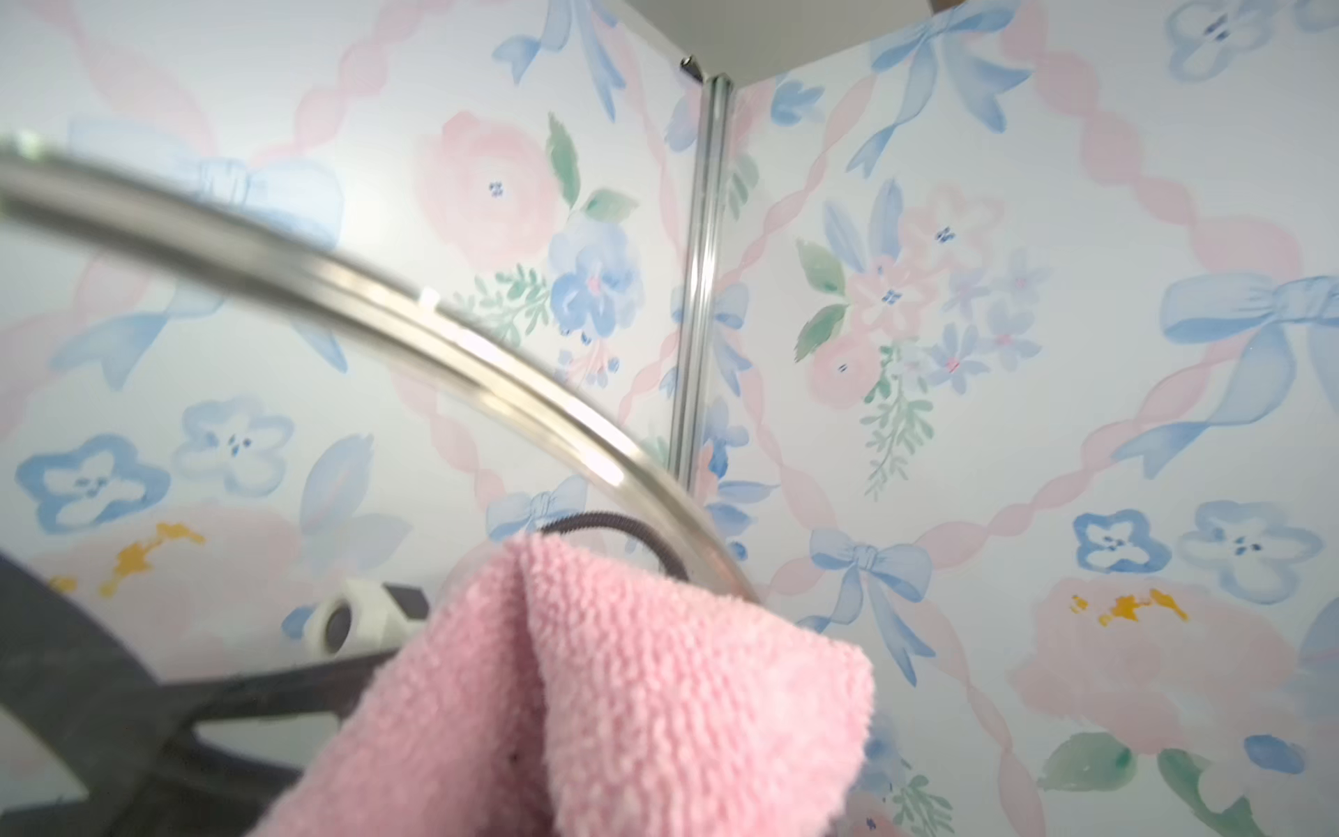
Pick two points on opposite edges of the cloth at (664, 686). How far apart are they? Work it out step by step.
Actual size ≈ 7.6 cm
Edges: (369, 686), (874, 686)
Apparent size = 874 - 369 = 505 px
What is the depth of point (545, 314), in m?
0.56
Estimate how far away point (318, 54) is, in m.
0.37
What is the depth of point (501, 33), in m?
0.47
